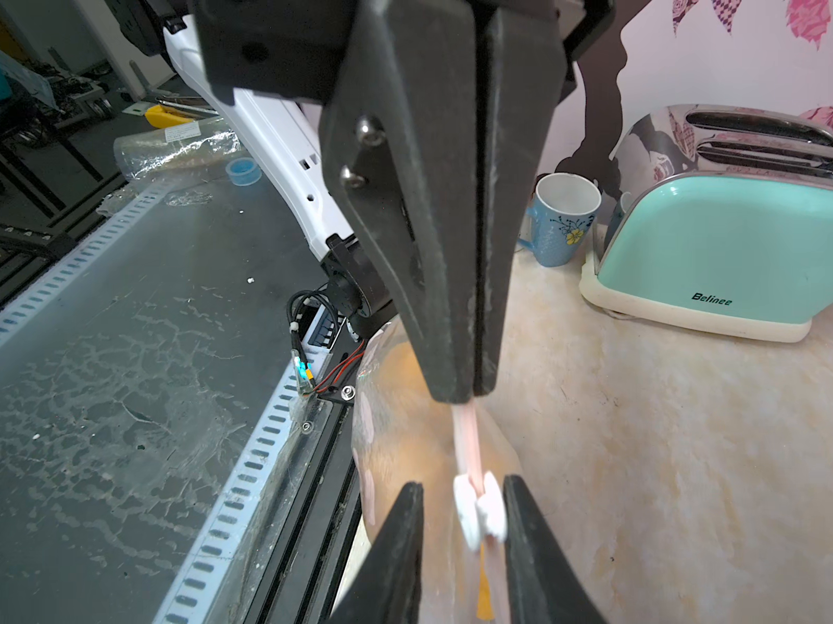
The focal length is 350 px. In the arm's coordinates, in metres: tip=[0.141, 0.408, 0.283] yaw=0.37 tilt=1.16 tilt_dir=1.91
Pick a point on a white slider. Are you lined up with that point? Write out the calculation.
White slider: pixel (478, 510)
Going straight down, the gripper lands at: (465, 499)
Error right in the picture ~ 0.003 m
Error up in the picture ~ -0.004 m
Picture right, in the arm's axes = (cos(yaw), sin(yaw)) = (cos(0.37), sin(0.37)) = (0.932, 0.362)
Picture up, in the arm's axes = (-sin(yaw), cos(yaw)) = (-0.362, 0.932)
Move = error right * picture right + error up * picture up = 0.003 * (0.932, 0.362) + (-0.004) * (-0.362, 0.932) = (0.004, -0.003) m
Target = tip + move = (0.141, 0.408) + (0.004, -0.003) = (0.145, 0.405) m
Distance to move = sqrt(0.004**2 + (-0.003)**2) = 0.005 m
Lined up (within 0.02 m)? 0.005 < 0.02, so yes
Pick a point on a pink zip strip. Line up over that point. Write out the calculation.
Pink zip strip: pixel (468, 437)
Going straight down, the gripper lands at: (465, 499)
Error right in the picture ~ 0.000 m
Error up in the picture ~ 0.010 m
Picture right, in the arm's axes = (cos(yaw), sin(yaw)) = (cos(0.37), sin(0.37)) = (0.932, 0.362)
Picture up, in the arm's axes = (-sin(yaw), cos(yaw)) = (-0.362, 0.932)
Move = error right * picture right + error up * picture up = 0.000 * (0.932, 0.362) + 0.010 * (-0.362, 0.932) = (-0.004, 0.009) m
Target = tip + move = (0.141, 0.408) + (-0.004, 0.009) = (0.137, 0.417) m
Distance to move = sqrt((-0.004)**2 + 0.009**2) = 0.010 m
Lined up to begin with (within 0.02 m)? 0.010 < 0.02, so yes
